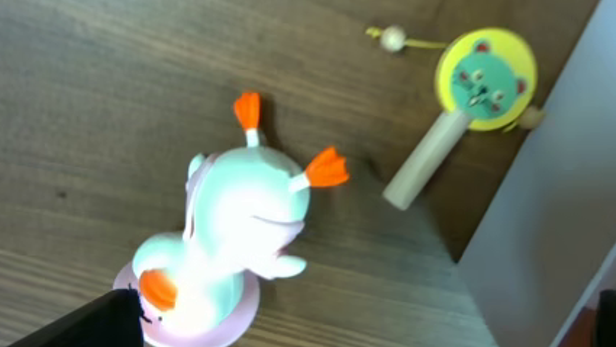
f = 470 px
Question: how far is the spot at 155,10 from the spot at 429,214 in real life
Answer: 17.1 centimeters

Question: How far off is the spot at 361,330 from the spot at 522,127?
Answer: 15.2 centimeters

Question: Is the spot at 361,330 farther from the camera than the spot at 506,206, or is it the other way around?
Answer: the spot at 361,330

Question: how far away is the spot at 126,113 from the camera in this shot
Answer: 23.8 centimeters

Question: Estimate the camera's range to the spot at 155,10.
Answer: 22.0 centimeters

